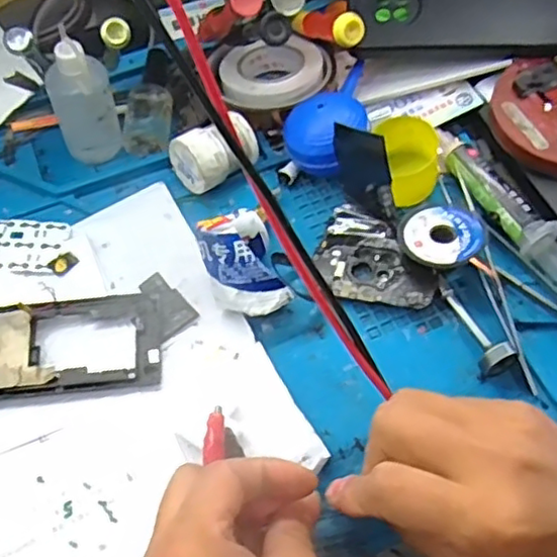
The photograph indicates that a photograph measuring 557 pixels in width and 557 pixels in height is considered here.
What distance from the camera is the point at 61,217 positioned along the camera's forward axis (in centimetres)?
40.0

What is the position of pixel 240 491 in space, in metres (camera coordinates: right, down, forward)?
(-0.015, 0.083, 0.255)

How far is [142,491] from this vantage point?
31.0 cm

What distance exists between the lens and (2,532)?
11.94 inches

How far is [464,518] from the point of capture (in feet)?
0.78

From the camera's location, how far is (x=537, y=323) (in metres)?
0.35

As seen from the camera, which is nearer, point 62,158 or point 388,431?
point 388,431

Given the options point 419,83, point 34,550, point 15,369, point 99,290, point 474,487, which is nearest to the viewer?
point 474,487

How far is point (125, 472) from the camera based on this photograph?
314mm

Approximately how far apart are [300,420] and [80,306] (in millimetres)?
134

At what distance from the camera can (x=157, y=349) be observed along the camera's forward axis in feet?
1.14

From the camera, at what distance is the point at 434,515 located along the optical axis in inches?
9.46

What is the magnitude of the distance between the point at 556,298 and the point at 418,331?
7.4 cm

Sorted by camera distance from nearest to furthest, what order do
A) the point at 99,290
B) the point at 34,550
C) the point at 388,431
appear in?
the point at 388,431 < the point at 34,550 < the point at 99,290

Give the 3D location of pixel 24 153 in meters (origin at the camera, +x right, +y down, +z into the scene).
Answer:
(-0.163, -0.081, 0.425)

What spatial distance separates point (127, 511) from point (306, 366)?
0.11m

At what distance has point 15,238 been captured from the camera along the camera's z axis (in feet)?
1.25

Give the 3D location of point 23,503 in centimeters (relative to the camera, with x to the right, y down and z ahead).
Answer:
(-12.0, 10.7, 30.9)

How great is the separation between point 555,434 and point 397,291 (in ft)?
0.37

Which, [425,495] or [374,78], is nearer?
[425,495]

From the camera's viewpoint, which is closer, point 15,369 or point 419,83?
point 15,369

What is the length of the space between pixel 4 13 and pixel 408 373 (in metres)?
0.39

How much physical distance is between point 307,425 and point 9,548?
148 millimetres
